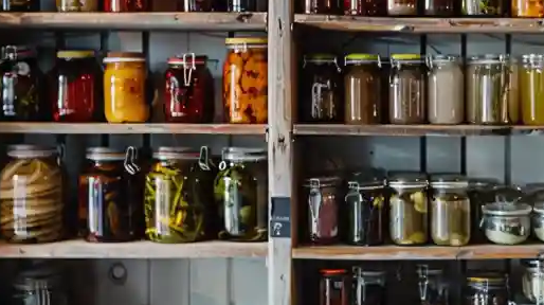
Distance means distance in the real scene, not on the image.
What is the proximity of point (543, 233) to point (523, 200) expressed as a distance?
4.1 inches

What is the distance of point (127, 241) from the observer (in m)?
2.26

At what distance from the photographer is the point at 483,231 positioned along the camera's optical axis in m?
2.23

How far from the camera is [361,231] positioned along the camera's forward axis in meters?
2.19

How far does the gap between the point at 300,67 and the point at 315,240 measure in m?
0.44

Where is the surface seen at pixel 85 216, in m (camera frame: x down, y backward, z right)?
(0.16, -2.29, -0.47)

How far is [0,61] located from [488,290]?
138 centimetres

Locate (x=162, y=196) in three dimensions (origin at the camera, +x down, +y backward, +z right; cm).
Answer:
(11, -225, -27)

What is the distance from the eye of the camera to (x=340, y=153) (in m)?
2.44

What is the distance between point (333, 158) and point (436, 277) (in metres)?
0.43

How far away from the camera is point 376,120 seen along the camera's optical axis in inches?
87.1

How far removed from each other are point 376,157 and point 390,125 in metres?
0.29

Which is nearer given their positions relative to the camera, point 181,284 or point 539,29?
point 539,29

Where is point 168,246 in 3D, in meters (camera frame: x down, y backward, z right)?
(0.23, -2.21, -0.25)

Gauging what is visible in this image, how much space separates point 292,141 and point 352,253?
1.02 ft

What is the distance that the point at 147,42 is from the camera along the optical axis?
8.05 feet

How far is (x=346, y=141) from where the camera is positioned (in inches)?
96.0

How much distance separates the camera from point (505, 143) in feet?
7.90

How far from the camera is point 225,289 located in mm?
2503
